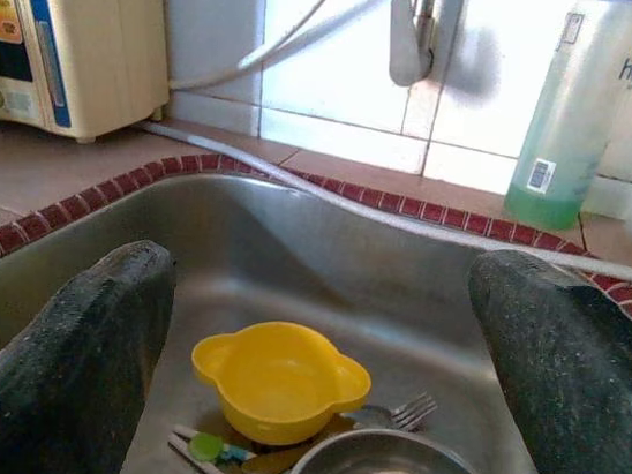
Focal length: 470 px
Can you tell how far the fork at pixel (395, 411) is from the camera? Answer in centimetres. Digits only. Answer: 40.7
Can you tell how far the yellow bowl at pixel (279, 378) is from the camera? Answer in centimetres. Digits only. Answer: 39.6
Can you tell how far the point at (443, 74) is from the camera? Answer in centimetres. Digits only. Answer: 43.8
Can you tell how far the point at (273, 385) is from the camera? Answer in centimetres. Digits only. Answer: 38.8
Can you tell how far the point at (472, 245) is from the camera? Answer in centimetres. Digits only. Answer: 38.0
Can you tell how far the point at (67, 396) is from the camera? Answer in centimetres. Digits only. Answer: 5.6
what depth is the point at (403, 58) at
Answer in centimetres. Digits only. Answer: 37.6
The fork at pixel (395, 411) is how far from the yellow bowl at pixel (279, 378)? Answer in centimetres. Digits only. Answer: 10.6
